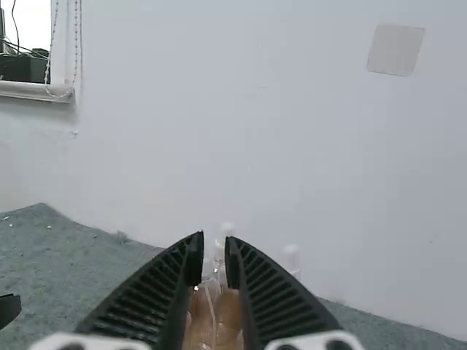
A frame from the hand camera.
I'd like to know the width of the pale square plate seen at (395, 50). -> 2.7 in.
